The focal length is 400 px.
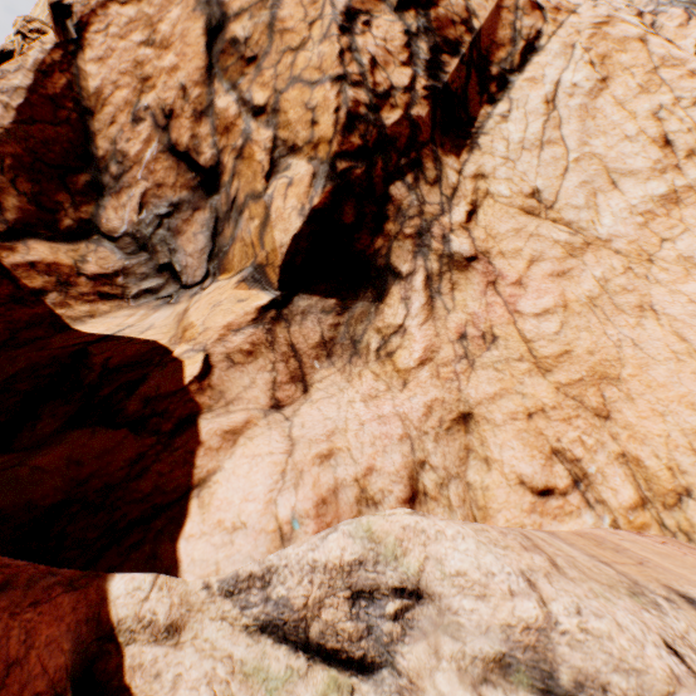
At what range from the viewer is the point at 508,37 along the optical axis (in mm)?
12741

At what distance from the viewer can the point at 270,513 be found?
6865 millimetres

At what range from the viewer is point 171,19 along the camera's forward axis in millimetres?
12869

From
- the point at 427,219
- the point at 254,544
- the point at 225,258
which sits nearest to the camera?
the point at 254,544

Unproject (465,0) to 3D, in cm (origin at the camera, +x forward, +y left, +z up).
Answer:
(1225, -371, 1093)

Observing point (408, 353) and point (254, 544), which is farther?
point (408, 353)

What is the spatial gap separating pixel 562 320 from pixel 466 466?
178 inches

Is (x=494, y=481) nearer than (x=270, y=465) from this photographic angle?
No

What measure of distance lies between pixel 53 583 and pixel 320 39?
12.7m

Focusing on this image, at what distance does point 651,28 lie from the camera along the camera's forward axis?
14.9m

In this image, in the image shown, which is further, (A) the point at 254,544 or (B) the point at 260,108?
(B) the point at 260,108

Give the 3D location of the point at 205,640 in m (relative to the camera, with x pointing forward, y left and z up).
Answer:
(4.96, 1.69, -3.48)

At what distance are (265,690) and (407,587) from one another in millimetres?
1956

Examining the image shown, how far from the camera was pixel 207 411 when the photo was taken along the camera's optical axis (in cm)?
810

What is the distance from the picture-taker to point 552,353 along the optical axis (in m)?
9.48

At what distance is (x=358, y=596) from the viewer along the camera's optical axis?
5.02m

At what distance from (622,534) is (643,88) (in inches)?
543

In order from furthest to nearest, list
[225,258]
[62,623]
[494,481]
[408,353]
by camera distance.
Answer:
[225,258] > [408,353] > [494,481] > [62,623]

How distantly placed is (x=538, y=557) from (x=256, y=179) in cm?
1083

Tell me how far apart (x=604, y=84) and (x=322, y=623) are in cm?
1649

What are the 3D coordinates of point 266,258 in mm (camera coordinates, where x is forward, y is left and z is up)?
(10801, 2132, 2402)

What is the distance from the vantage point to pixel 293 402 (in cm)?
935

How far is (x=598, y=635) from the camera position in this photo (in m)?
3.93
